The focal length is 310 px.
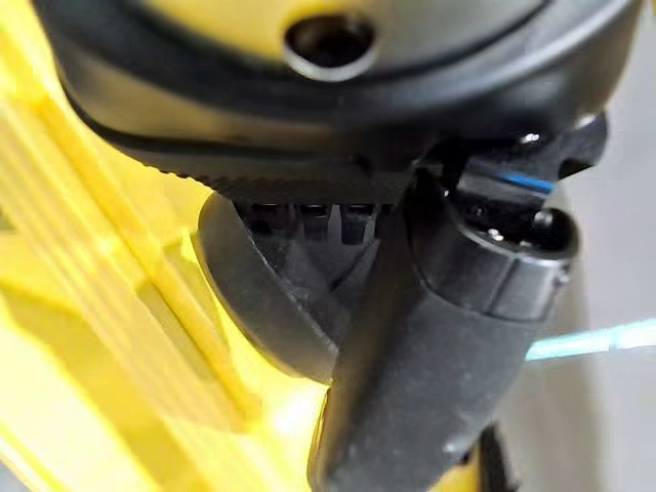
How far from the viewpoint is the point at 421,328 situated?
6.2cm

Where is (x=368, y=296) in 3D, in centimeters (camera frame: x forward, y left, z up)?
(7.5, -0.6, -0.9)

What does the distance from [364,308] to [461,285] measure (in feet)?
0.087

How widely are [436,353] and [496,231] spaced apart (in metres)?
0.027

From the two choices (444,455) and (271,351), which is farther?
(271,351)

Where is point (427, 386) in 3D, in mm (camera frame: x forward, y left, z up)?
(66, -18, -27)

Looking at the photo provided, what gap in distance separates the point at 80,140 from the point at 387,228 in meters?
0.131

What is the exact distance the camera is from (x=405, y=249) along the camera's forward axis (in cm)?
6.3

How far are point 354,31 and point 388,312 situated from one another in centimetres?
5.0

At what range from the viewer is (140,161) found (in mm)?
61

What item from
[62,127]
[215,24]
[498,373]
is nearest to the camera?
[215,24]

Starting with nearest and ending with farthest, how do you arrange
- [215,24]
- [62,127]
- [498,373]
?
[215,24] → [498,373] → [62,127]

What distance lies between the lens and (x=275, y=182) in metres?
0.074

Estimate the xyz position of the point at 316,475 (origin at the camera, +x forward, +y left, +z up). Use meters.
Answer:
(0.080, 0.007, -0.055)

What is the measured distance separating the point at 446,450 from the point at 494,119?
2.68 inches

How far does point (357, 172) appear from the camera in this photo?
64mm

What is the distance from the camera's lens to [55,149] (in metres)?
0.122

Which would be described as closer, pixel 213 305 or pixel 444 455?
pixel 444 455

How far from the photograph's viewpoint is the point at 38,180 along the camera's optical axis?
0.121 m

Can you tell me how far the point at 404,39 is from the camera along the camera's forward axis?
0.145 feet

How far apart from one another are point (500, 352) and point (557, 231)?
0.082 feet

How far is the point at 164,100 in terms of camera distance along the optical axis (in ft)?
0.159
